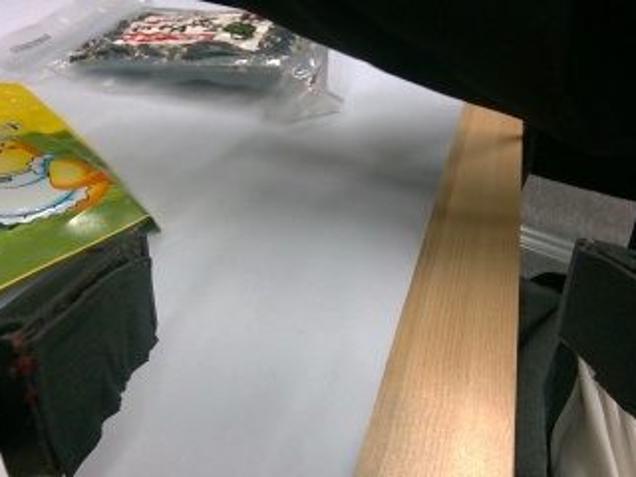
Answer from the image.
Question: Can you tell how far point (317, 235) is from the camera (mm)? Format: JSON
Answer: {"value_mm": 222}

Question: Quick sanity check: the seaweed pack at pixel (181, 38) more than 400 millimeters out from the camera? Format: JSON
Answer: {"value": false}

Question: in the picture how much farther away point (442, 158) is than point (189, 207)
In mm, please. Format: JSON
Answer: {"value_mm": 64}

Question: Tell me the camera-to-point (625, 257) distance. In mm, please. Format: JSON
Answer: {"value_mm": 79}

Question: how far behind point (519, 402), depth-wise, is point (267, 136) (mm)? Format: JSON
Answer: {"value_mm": 85}

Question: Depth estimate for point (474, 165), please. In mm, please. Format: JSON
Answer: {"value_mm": 328}

